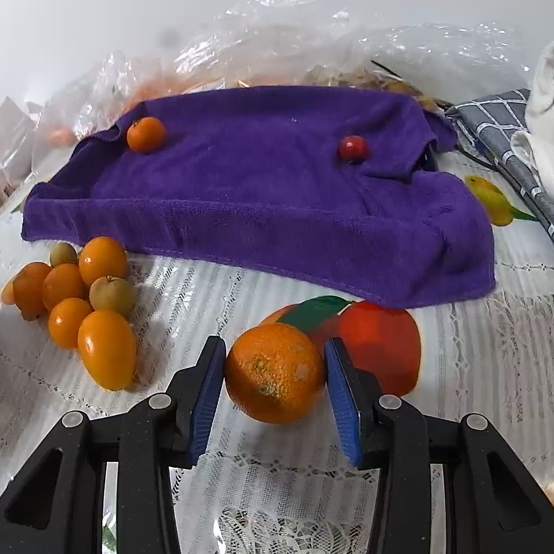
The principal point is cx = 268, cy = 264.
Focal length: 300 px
Tell me the x, y and z of the small mandarin as seen from the camera, in cm, with x right, y down, z forward. -> (-13.1, -13.7, 25.9)
